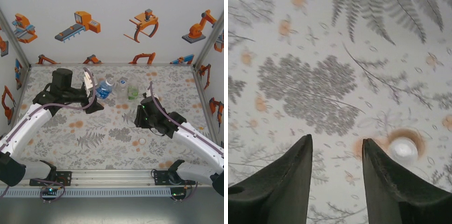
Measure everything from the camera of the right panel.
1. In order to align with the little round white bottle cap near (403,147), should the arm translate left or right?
Relative to my fingers, the little round white bottle cap near (403,147) is on my right.
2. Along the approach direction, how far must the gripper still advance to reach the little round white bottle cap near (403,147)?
The approach depth from the fingertips to the little round white bottle cap near (403,147) is about 7.0 cm.
